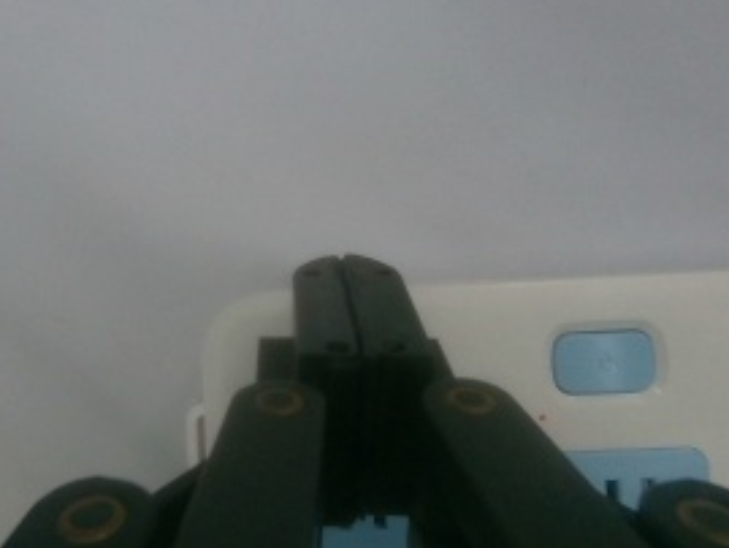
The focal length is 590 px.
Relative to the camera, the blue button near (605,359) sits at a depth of 115mm.
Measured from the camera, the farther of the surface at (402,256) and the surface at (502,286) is the surface at (402,256).
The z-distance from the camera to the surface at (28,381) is 135mm.
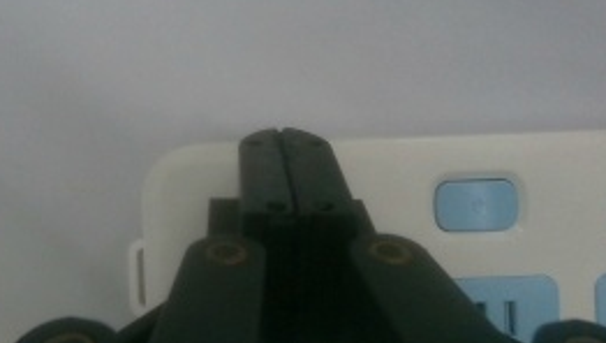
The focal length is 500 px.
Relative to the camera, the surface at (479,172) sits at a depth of 119mm.
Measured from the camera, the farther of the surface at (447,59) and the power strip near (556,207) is the surface at (447,59).
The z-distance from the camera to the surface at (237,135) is 141mm.
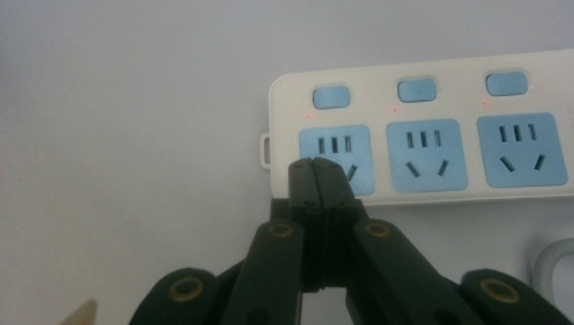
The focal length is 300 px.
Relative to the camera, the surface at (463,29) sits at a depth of 180mm.
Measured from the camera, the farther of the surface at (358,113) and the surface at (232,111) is the surface at (232,111).
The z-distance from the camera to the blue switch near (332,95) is 149mm.
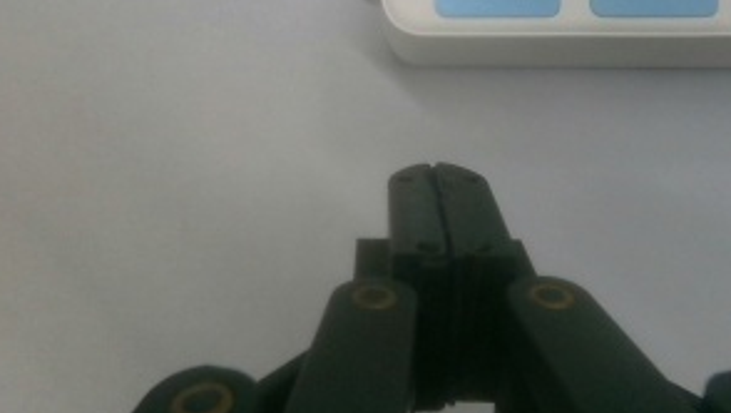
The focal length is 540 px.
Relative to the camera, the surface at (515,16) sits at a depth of 144mm.
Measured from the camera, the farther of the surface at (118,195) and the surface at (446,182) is the surface at (118,195).
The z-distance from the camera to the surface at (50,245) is 184mm.
